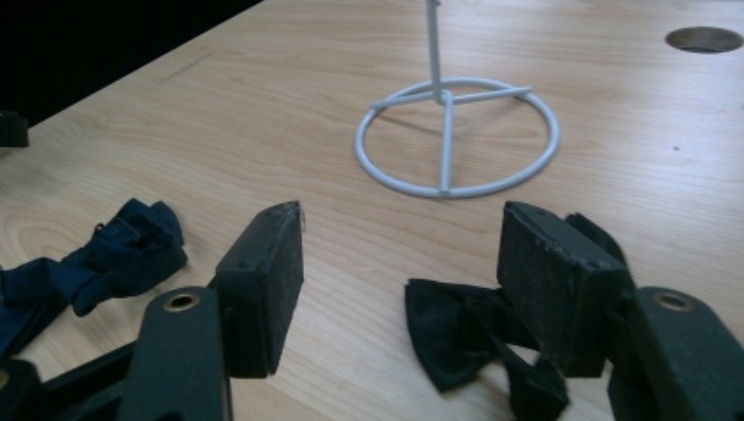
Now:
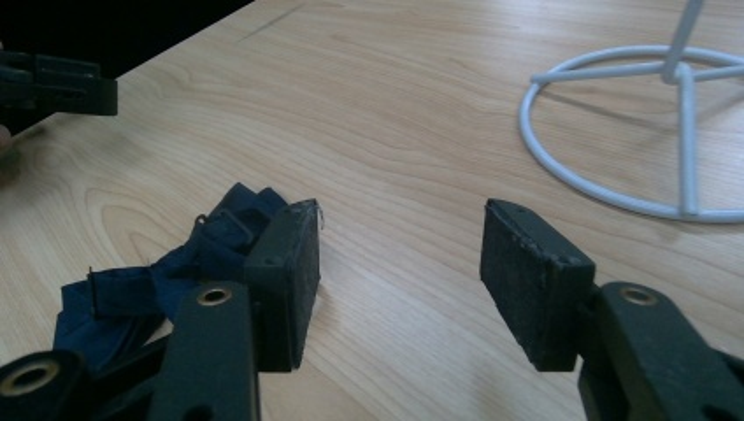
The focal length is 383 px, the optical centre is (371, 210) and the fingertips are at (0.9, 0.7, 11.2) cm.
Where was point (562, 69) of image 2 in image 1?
[393, 97]
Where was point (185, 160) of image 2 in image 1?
[95, 186]
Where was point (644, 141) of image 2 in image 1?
[437, 146]
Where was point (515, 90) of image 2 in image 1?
[359, 115]
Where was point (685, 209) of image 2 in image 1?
[441, 189]
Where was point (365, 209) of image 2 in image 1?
[233, 211]
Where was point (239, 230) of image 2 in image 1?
[129, 232]
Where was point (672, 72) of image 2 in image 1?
[440, 98]
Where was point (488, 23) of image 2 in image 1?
[353, 64]
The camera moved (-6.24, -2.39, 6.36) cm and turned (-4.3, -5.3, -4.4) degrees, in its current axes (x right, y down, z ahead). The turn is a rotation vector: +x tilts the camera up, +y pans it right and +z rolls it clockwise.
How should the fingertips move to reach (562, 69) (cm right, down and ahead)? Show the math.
In image 1: (393, 97)
Lens distortion: small
Corrected for the turn = (393, 97) rotated by (4.3, 5.3, 4.4) degrees = (440, 67)
Disparity in x = 440 - 562 = -122 px
Pixels from centre = 440 - 371 = 69 px
Depth = (focal length * move right - pixels from centre * move ahead) / disparity = (383 * (-6.24) - 69 * 6.36) / (-122) = (-2389.92 - 438.84) / (-122) = -2828.76 / (-122) = 23.2 cm
Right of the camera = (x - centre x) * depth / focal length = (562 - 371) * 23.2 / 383 = 11.6 cm
Down from the camera = (y - centre y) * depth / focal length = (69 - 210) * 23.2 / 383 = -8.5 cm
Offset = (right, down, depth) - fingertips = (11.6, -8.5, 23.2) - (0.9, 0.7, 11.2) = (10.7, -9.2, 12.0) cm
Would the fingertips close on that exact spot? no
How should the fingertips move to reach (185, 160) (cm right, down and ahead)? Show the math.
In image 1: (95, 186)
Lens distortion: small
Corrected for the turn = (95, 186) rotated by (4.3, 5.3, 4.4) degrees = (147, 140)
Disparity in x = 147 - 185 = -38 px
Pixels from centre = 147 - 371 = -224 px
Depth = (focal length * move right - pixels from centre * move ahead) / disparity = (383 * (-6.24) - (-224) * 6.36) / (-38) = (-2389.92 - (-1424.64)) / (-38) = -965.28 / (-38) = 25.4 cm
Right of the camera = (x - centre x) * depth / focal length = (185 - 371) * 25.4 / 383 = -12.3 cm
Down from the camera = (y - centre y) * depth / focal length = (160 - 210) * 25.4 / 383 = -3.3 cm
Offset = (right, down, depth) - fingertips = (-12.3, -3.3, 25.4) - (0.9, 0.7, 11.2) = (-13.2, -4.0, 14.2) cm
Would the fingertips close on that exact spot? no
